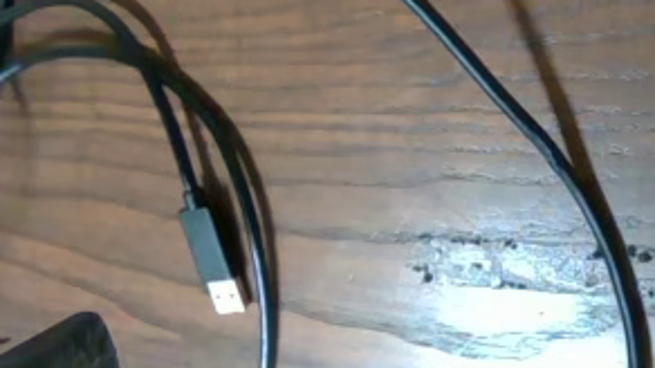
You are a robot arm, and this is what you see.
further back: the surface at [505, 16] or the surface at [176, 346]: surface at [176, 346]
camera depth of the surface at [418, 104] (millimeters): 214
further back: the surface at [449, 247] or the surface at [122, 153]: surface at [122, 153]
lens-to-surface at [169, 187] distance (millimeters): 276
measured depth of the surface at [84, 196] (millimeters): 301
